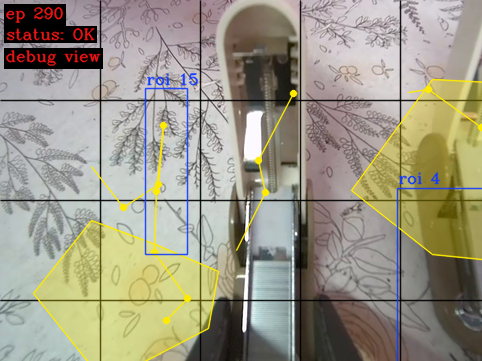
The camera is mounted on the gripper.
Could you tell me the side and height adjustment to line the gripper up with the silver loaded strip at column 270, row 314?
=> 0.0 centimeters to the right, then 1.3 centimeters up.
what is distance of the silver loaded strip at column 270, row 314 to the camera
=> Approx. 8.0 centimeters.
